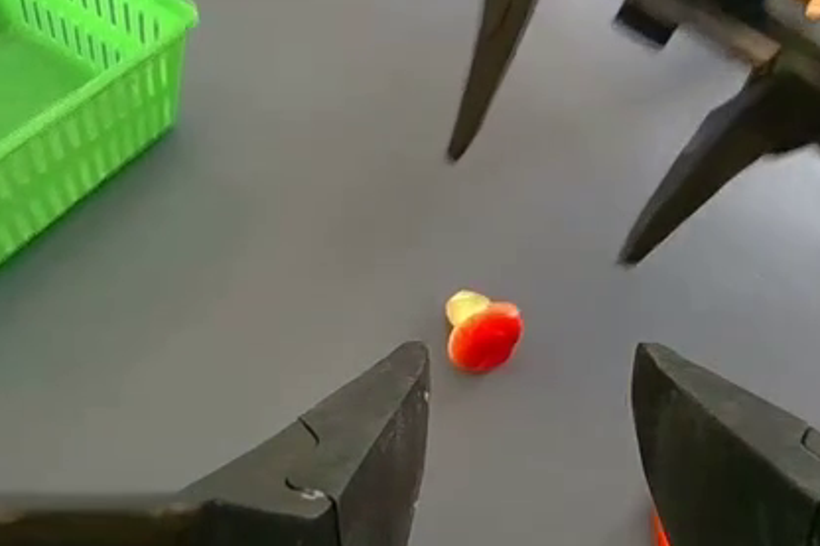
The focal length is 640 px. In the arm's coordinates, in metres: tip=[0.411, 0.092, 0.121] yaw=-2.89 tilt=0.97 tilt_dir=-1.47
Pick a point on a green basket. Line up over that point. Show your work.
Green basket: pixel (10, 40)
Going straight down, the gripper lands at: (424, 531)
Error right in the picture: about -0.192 m
Error up in the picture: about 0.188 m
Picture right, in the arm's axes = (cos(yaw), sin(yaw)) = (cos(-2.89), sin(-2.89)) = (-0.969, -0.249)
Picture up, in the arm's axes = (-sin(yaw), cos(yaw)) = (0.249, -0.969)
Move = error right * picture right + error up * picture up = -0.192 * (-0.969, -0.249) + 0.188 * (0.249, -0.969) = (0.233, -0.134) m
Goal = tip + move = (0.411, 0.092) + (0.233, -0.134) = (0.644, -0.042) m
Distance to move = sqrt(0.233^2 + (-0.134)^2) = 0.269 m
Already lined up (within 0.02 m)? 0.269 >= 0.02, so no
